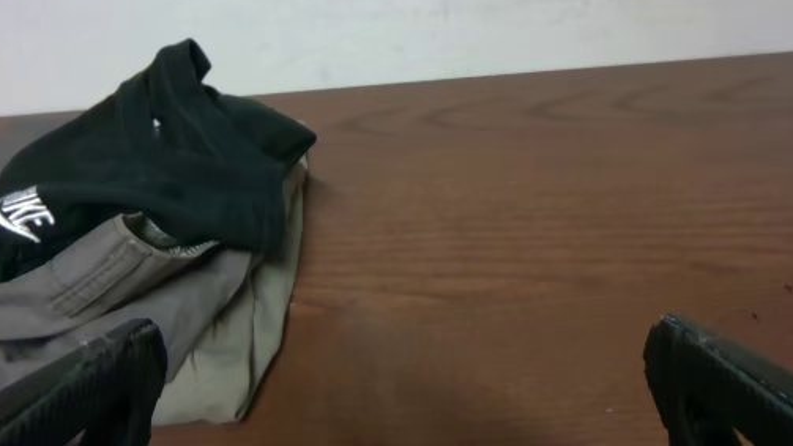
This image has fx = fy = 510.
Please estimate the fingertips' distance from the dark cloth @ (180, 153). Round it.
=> ~25 centimeters
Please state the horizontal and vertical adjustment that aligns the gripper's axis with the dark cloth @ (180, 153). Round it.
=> left 13 centimeters, down 5 centimeters
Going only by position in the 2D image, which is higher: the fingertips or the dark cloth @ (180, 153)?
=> the dark cloth @ (180, 153)
